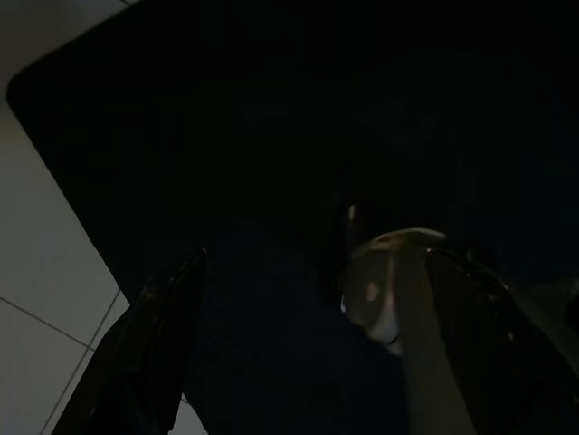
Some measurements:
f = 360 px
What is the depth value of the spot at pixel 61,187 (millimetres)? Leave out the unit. 650
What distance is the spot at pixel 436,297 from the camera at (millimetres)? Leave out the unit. 108
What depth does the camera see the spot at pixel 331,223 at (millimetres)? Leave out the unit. 643
